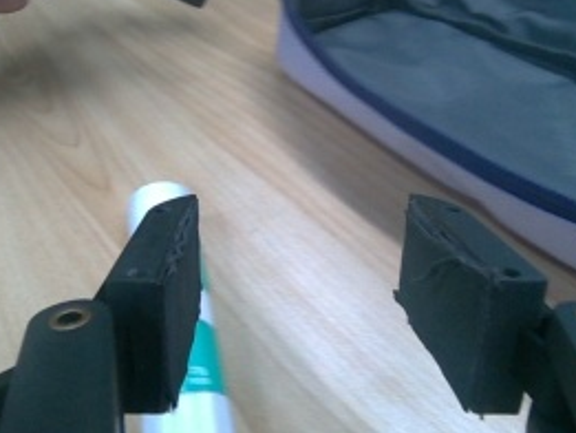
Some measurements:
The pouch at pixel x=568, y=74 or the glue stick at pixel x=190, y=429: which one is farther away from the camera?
the pouch
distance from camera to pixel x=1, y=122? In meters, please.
0.254m
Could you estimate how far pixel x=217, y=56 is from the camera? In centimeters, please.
27.6cm
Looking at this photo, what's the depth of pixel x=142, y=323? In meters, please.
0.070m
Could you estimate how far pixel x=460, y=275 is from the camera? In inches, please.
3.1in
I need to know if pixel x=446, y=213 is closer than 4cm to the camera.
no
